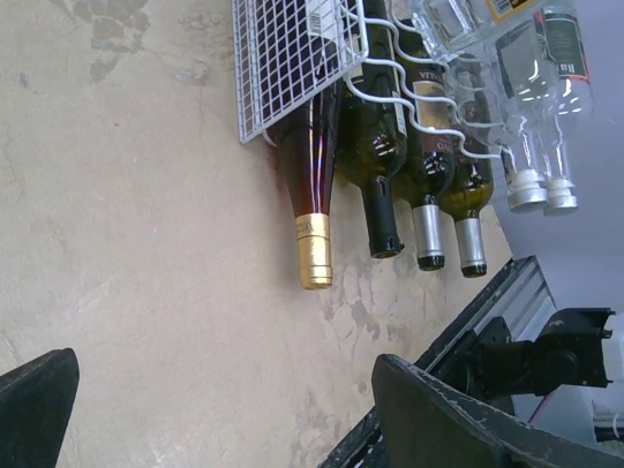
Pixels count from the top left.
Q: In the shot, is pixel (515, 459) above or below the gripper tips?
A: In the shot, pixel (515, 459) is below the gripper tips.
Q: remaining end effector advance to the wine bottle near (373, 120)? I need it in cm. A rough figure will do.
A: Around 36cm to go.
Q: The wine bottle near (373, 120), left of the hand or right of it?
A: Looks like right.
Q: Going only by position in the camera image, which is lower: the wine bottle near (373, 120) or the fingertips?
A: In the camera image, the fingertips appear lower than the wine bottle near (373, 120).
